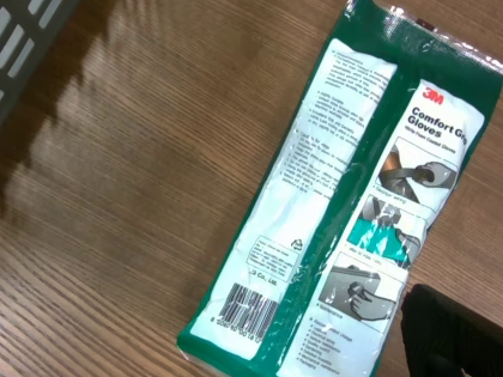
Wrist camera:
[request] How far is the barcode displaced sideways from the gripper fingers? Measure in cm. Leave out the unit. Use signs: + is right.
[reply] 3.3
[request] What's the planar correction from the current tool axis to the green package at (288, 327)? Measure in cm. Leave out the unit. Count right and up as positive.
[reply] 6.1, -14.4
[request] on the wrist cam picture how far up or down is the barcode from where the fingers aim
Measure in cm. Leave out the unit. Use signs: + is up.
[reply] -13.2
